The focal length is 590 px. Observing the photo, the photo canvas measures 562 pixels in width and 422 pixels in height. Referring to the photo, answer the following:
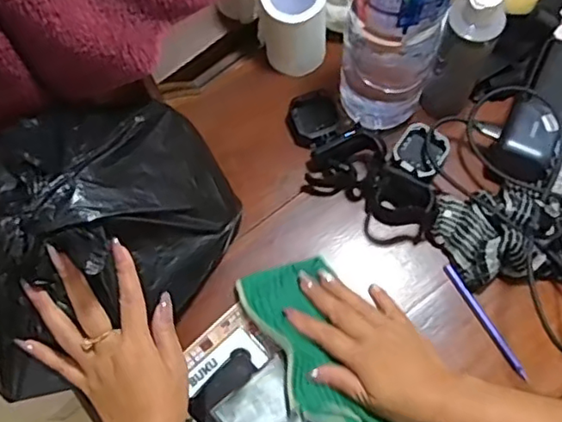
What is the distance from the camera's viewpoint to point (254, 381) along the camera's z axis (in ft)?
1.76

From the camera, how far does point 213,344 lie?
1.913ft

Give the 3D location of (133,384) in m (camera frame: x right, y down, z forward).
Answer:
(-0.116, 0.137, 0.464)

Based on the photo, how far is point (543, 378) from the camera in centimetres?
56.4

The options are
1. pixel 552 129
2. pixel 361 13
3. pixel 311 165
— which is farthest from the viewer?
pixel 311 165

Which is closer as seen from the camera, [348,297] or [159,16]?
[159,16]

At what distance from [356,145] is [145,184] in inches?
8.71

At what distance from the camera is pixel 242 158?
0.65m

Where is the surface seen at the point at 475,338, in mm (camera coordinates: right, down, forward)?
(189, 124, 574)

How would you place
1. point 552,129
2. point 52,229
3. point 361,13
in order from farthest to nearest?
point 552,129, point 361,13, point 52,229

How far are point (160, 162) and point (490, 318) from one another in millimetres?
353

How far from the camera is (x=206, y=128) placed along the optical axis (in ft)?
2.12

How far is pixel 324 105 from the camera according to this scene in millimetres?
654

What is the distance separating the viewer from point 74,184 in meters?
0.45

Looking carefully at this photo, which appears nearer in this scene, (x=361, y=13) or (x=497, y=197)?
(x=361, y=13)

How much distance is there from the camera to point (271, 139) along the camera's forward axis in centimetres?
65.5

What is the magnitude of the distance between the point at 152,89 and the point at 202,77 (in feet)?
0.35

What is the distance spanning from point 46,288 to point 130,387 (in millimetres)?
102

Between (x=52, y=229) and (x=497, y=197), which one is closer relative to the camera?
(x=52, y=229)

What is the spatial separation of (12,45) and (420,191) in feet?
1.24

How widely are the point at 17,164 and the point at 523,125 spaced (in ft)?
1.52

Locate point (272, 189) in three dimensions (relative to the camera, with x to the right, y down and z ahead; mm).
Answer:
(-9, -22, 637)

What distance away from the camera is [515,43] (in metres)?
0.62
